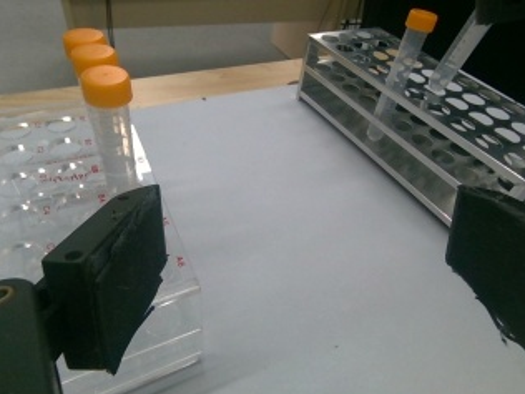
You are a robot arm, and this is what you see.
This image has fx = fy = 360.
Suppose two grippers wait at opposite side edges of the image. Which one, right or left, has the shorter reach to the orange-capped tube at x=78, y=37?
left
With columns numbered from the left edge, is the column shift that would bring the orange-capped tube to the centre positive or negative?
positive
